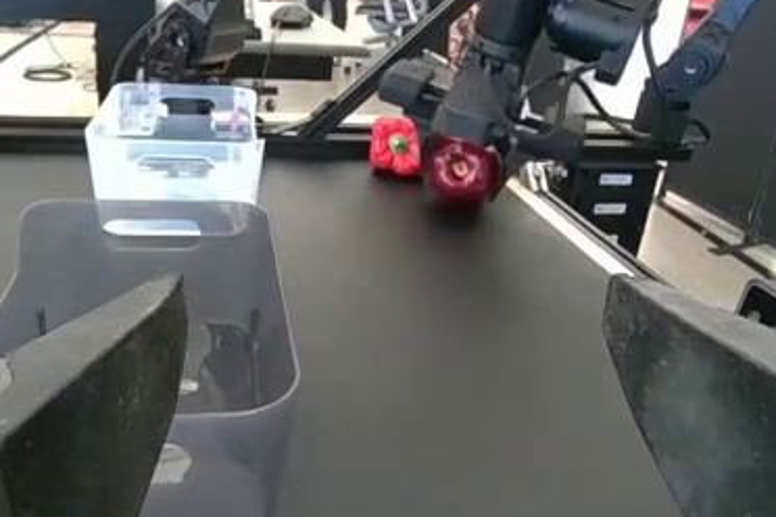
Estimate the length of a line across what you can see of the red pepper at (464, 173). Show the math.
Real span: about 6.7 cm
Endpoints: (428, 166), (498, 180)
Apparent span = sqrt((498 - 428)^2 + (180 - 166)^2) = 71 px
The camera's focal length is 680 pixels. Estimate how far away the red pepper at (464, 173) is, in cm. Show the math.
Depth = focal length * real span / apparent span = 680 * 6.7 / 71 = 64.2 cm
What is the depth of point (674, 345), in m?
0.087
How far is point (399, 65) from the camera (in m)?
0.617
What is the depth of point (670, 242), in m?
2.824
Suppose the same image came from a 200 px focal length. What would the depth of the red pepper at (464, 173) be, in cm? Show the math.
Depth = focal length * real span / apparent span = 200 * 6.7 / 71 = 18.9 cm
